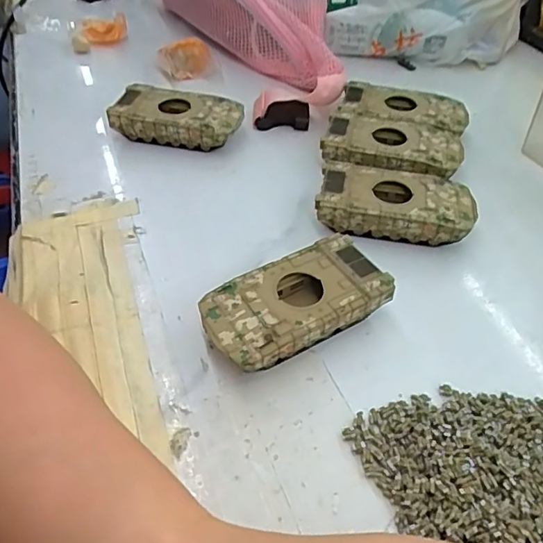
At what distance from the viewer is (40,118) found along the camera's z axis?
1.498 ft

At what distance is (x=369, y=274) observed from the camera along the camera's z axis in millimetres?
288

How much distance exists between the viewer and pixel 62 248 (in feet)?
1.10

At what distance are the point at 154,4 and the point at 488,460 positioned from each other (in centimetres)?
59.8

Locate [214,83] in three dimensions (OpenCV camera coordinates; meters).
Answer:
(-0.052, -0.170, 0.488)

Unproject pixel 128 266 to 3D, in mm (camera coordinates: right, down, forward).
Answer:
(-86, -3, 324)

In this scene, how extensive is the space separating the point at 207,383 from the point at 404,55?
39.6cm

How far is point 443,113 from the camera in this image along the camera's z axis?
411mm

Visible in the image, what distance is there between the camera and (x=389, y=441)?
0.804 ft

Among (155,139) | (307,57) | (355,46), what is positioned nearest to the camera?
(155,139)

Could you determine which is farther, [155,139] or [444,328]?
[155,139]

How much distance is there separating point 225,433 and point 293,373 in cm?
4.7

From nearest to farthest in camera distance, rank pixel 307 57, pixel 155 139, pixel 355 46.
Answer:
pixel 155 139
pixel 307 57
pixel 355 46

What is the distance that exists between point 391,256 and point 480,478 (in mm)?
147

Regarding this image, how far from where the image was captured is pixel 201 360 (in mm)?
279

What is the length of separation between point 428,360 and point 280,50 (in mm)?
325

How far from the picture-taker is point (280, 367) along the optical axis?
0.28 m

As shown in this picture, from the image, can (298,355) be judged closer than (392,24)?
Yes

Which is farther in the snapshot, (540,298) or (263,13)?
(263,13)

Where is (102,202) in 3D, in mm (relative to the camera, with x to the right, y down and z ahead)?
(-115, -47, 366)

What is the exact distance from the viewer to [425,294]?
315 mm

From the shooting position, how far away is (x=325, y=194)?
1.094 feet

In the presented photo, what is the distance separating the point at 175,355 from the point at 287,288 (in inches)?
2.76
